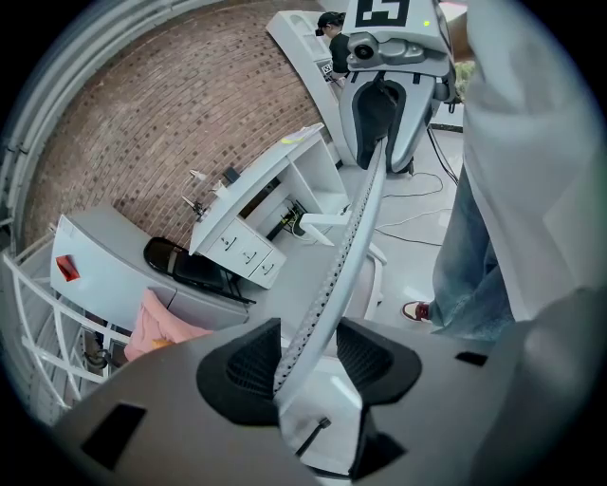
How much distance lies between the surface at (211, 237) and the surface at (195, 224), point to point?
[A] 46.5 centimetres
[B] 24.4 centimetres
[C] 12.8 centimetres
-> A
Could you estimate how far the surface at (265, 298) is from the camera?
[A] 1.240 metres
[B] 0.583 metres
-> A
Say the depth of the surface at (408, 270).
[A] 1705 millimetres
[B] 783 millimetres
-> B
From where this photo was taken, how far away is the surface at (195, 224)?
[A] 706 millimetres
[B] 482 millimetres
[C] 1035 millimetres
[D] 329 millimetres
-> C
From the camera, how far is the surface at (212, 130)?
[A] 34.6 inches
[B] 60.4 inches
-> A
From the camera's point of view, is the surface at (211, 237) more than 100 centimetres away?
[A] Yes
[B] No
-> B
